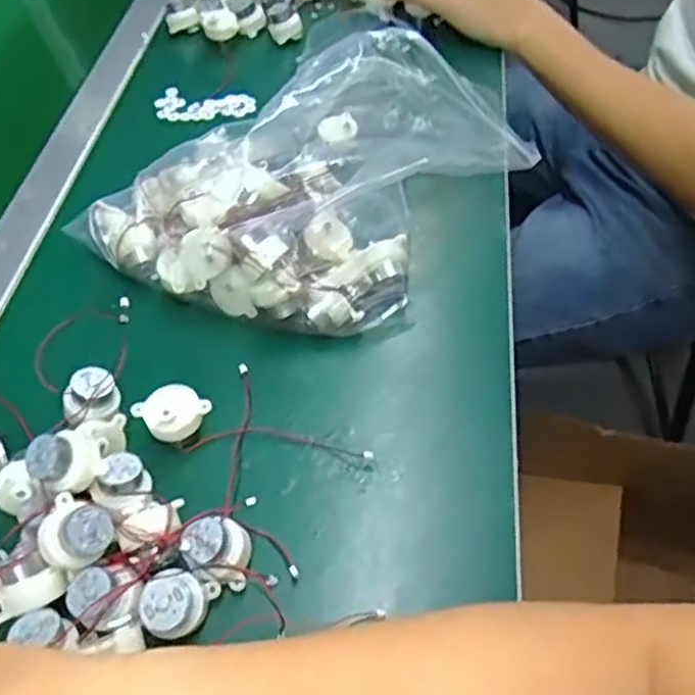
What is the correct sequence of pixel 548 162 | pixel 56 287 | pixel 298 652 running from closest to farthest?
pixel 298 652 → pixel 56 287 → pixel 548 162

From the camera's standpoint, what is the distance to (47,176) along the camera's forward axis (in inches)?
22.56

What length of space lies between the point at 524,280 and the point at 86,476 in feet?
1.70

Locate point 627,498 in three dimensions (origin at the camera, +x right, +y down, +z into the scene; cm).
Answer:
(36.4, 19.6, 93.4)

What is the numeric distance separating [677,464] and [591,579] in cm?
21.9

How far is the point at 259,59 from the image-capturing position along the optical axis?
27.23 inches

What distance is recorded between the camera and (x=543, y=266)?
75.4 centimetres

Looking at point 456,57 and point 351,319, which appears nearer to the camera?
point 351,319

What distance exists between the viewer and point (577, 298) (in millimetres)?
736

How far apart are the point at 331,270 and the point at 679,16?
1.667 feet

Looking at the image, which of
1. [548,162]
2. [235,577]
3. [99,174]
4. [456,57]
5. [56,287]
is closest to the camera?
[235,577]

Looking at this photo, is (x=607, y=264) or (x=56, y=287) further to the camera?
(x=607, y=264)

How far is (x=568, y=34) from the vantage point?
25.51 inches

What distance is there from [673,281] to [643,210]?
8.7 cm

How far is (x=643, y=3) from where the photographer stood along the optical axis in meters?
1.74

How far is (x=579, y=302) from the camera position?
2.418 ft

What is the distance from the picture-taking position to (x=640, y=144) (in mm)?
625

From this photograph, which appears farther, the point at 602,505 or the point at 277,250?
the point at 602,505

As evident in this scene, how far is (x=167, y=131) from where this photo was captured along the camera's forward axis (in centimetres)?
61.6

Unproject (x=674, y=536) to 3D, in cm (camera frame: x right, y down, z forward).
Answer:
(42.0, 24.3, 92.4)

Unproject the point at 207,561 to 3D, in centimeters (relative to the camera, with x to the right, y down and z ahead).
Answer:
(-6.9, 10.6, 35.6)

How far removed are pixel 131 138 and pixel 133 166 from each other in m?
0.04

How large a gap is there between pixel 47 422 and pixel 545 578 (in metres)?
0.78
